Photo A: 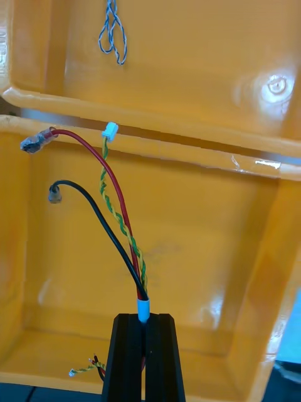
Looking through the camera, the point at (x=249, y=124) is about 28.4 cm away.
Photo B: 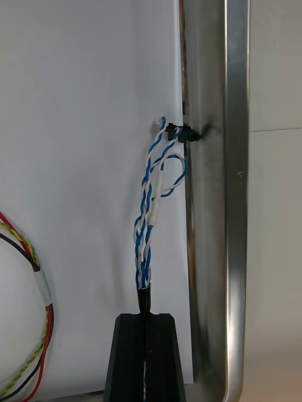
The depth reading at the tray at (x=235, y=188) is 11.7 cm.
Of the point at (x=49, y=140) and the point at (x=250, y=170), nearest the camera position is the point at (x=49, y=140).
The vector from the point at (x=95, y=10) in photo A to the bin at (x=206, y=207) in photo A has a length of 24.8 cm.
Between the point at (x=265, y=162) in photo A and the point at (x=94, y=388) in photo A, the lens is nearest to the point at (x=265, y=162) in photo A.
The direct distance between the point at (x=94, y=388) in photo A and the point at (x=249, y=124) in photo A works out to 36.4 cm.
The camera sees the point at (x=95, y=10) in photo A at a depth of 25.4 cm.
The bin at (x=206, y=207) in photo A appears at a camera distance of 30.8 cm.
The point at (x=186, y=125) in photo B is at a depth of 13.4 cm.
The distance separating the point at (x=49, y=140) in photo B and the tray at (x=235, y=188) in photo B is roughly 9.6 cm.
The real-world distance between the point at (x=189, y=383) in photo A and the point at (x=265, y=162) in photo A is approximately 29.2 cm.
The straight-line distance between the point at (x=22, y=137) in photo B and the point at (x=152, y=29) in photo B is 8.4 cm.
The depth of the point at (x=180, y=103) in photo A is 27.8 cm.
